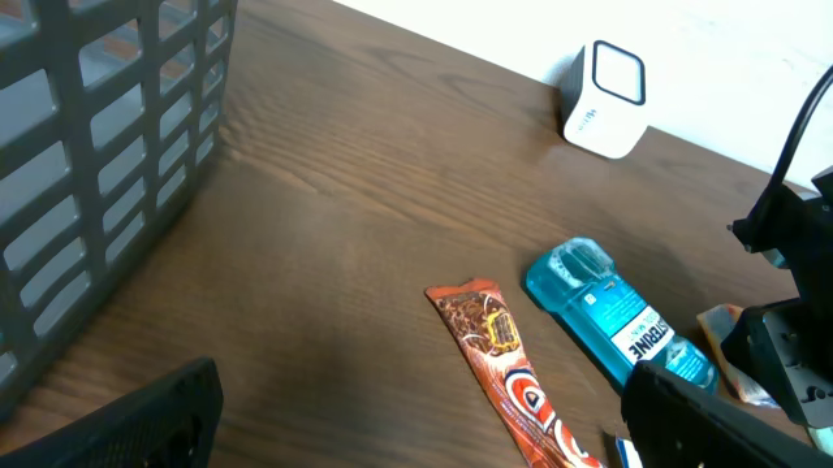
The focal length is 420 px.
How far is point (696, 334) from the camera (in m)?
0.353
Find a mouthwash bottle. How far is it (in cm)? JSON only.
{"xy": [577, 286], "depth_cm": 29.1}
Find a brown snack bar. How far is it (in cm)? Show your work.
Location: (470, 304)
Endpoints: (487, 393), (531, 367)
Apparent span = sqrt((531 - 487)^2 + (393 - 367)^2) = 51 px
True span ≈ 3.1 cm
Distance from the camera = focal length * true span / apparent span = 420 * 3.1 / 51 = 25.5 cm
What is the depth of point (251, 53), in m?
0.394
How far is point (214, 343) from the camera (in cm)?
21.7
